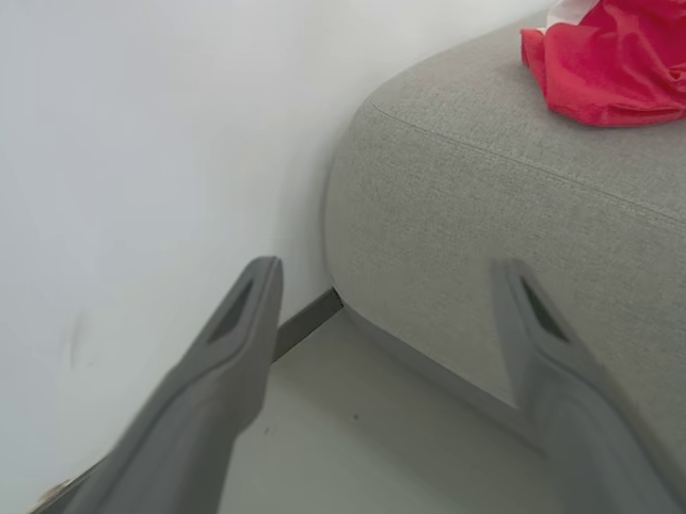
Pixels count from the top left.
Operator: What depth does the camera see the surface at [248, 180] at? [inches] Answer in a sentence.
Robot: The surface at [248, 180] is at a depth of 19.8 in.
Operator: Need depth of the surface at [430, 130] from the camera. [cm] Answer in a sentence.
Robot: From the viewpoint of this photo, the surface at [430, 130] is 42.4 cm away.
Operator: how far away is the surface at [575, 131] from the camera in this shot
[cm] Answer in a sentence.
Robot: From the lens, the surface at [575, 131] is about 37.0 cm away.
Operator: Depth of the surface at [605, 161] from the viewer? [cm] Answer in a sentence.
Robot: The surface at [605, 161] lies at roughly 35.0 cm from the camera.
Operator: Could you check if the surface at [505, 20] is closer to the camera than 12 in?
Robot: no
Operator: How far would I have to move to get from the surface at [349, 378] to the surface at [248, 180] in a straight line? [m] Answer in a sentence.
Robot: A straight line from the surface at [349, 378] to the surface at [248, 180] would be 0.278 m long.
